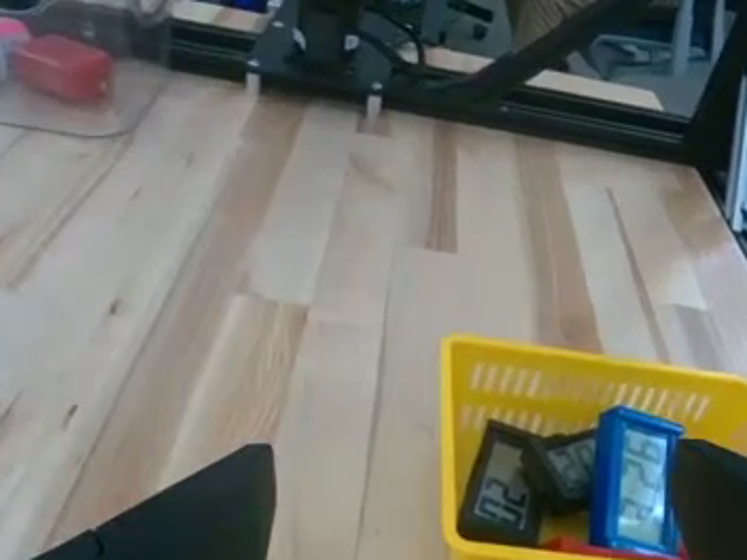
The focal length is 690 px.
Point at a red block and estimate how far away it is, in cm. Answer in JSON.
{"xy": [64, 68], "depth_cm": 47.2}
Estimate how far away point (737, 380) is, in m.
0.325
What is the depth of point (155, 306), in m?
0.383
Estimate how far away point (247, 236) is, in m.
0.446
